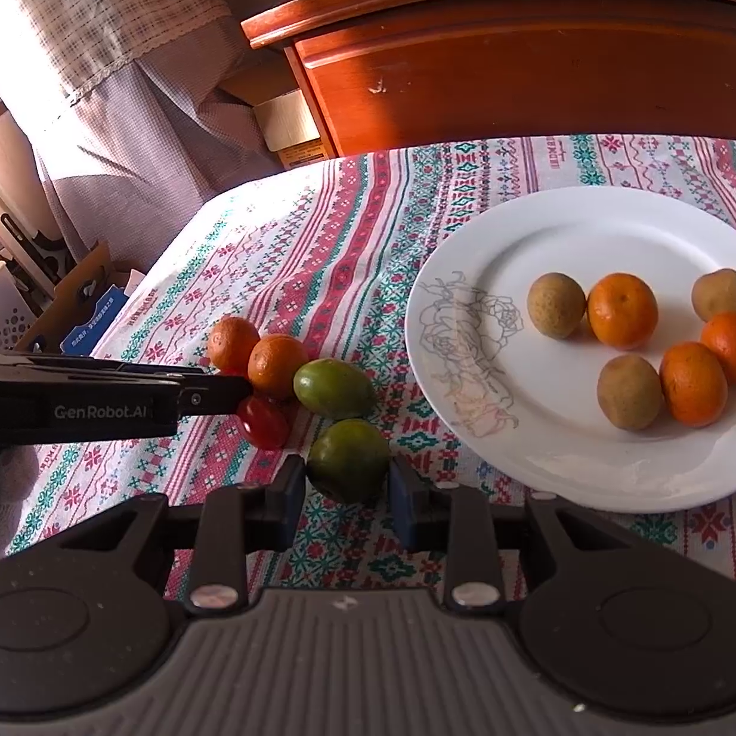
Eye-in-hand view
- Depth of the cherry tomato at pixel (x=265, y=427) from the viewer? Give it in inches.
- 7.8 inches
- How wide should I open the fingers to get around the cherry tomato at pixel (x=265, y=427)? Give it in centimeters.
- 2.7 centimeters
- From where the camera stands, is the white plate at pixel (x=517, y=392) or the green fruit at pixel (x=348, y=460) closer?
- The green fruit
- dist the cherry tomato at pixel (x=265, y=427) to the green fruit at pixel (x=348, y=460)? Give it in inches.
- 2.8 inches
